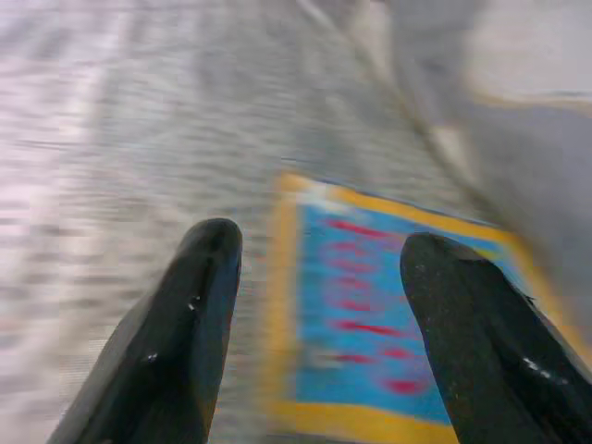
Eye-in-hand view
**Question:** Of pixel (x=408, y=253) and pixel (x=531, y=27), which lies nearer to the camera? Use a full sentence.
**Answer:** Checking pixel (x=408, y=253) against pixel (x=531, y=27), the one with less depth is pixel (x=408, y=253).

**Question:** Distance of pixel (x=450, y=408) from the lens? Use a full sentence.
**Answer:** Relative to the camera, pixel (x=450, y=408) sits at a depth of 77 mm.

**Question:** How do pixel (x=239, y=104) and pixel (x=105, y=109) compare, which is closer to the camera? Use a full sentence.
**Answer:** Of the two, pixel (x=239, y=104) and pixel (x=105, y=109), the one nearest the camera is pixel (x=105, y=109).

**Question:** How far would I have to move to get from pixel (x=531, y=27) to pixel (x=408, y=253) in a straight line? Use a full sentence.
**Answer:** The straight-line distance between pixel (x=531, y=27) and pixel (x=408, y=253) is 272 mm.

**Question:** For this image, is pixel (x=480, y=66) less than 500 mm away from the camera? Return a boolean.
**Answer:** true

